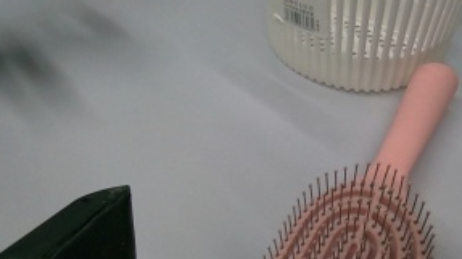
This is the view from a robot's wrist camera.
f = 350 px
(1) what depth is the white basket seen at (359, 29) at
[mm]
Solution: 218 mm
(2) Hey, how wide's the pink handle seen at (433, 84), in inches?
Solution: 1.0 in
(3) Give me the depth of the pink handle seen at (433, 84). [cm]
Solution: 21.8 cm
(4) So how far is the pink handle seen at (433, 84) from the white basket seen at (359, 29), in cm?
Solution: 5.7 cm
